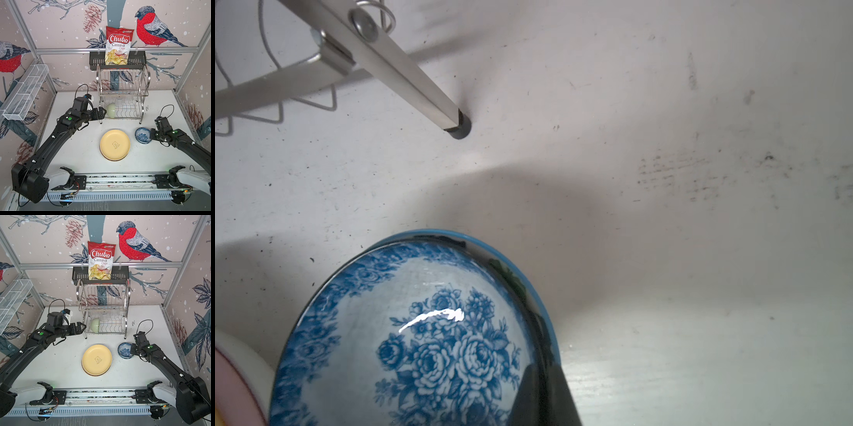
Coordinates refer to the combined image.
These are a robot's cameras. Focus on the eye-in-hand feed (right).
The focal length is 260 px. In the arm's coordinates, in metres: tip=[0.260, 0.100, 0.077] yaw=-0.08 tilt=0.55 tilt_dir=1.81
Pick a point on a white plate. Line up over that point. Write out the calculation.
White plate: at (250, 357)
Where the gripper would land: (561, 322)
Offset right in the picture ≈ -0.188 m
Offset up in the picture ≈ -0.019 m
Picture right, in the arm's axes = (cos(yaw), sin(yaw)) = (cos(-0.08), sin(-0.08)) = (0.997, -0.080)
Picture up, in the arm's axes = (-sin(yaw), cos(yaw)) = (0.080, 0.997)
Move = offset right × picture right + offset up × picture up = -0.188 × (0.997, -0.080) + (-0.019) × (0.080, 0.997) = (-0.189, -0.004) m
Goal = tip + move = (0.260, 0.100) + (-0.189, -0.004) = (0.071, 0.096) m
Distance to move = √((-0.189)² + (-0.004)²) = 0.189 m
Lined up already (within 0.02 m)? 0.189 ≥ 0.02, so no
